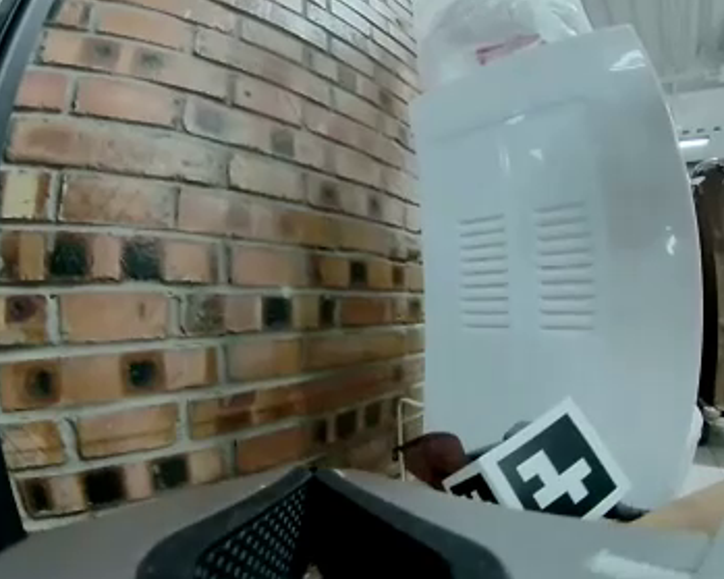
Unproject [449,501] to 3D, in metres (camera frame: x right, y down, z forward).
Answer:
(0.027, 0.059, 0.077)

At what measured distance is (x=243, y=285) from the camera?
0.358 metres

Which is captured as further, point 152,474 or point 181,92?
point 181,92

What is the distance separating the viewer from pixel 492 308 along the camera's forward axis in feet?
1.043

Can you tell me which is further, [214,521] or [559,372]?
[559,372]

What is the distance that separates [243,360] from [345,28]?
0.650m

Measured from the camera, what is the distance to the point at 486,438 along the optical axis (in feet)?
1.026

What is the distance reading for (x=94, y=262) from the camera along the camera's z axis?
23.5 cm

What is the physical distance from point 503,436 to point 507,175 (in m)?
0.267

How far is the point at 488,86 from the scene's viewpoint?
0.315 metres

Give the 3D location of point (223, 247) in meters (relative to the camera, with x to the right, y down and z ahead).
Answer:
(-0.161, -0.051, 0.340)

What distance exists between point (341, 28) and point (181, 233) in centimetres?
53.2

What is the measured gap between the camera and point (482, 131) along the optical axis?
323 millimetres

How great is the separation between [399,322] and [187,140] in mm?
450

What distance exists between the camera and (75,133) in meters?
0.220

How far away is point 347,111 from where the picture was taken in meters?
0.515

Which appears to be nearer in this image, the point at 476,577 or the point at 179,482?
the point at 476,577

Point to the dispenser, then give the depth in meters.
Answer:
(548, 241), 0.285 meters
